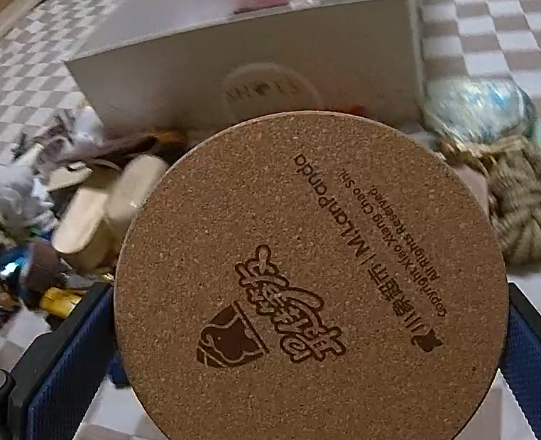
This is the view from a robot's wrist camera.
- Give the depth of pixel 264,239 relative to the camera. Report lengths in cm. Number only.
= 10.1
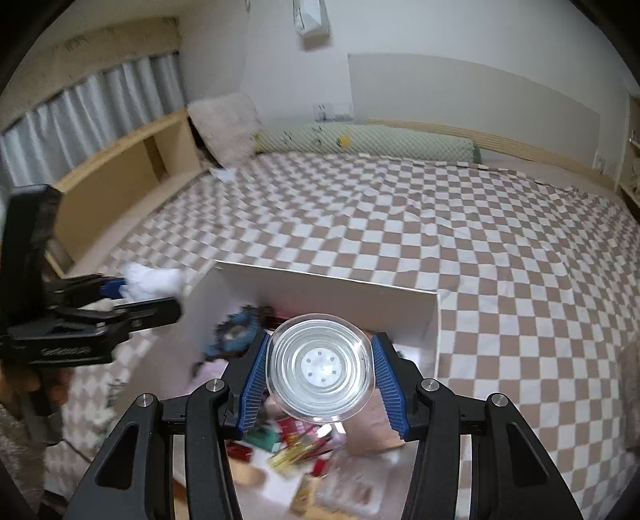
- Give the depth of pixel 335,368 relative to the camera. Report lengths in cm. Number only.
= 12.0
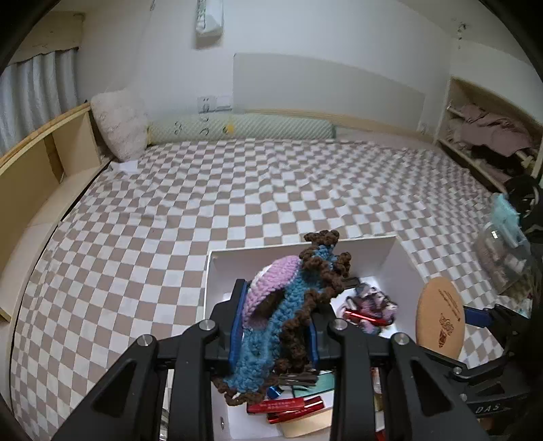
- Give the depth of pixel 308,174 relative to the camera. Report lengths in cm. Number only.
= 65.2
